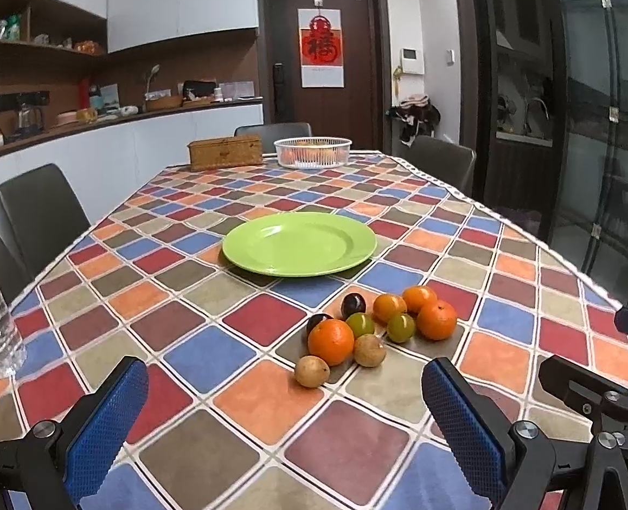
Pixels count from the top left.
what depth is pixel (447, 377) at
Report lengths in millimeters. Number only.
96
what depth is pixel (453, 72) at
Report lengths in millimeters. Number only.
1883
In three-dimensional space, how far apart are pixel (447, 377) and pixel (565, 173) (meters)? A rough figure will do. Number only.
1.68
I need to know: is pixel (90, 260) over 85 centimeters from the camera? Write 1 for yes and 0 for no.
0
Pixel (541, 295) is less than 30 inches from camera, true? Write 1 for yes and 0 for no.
1
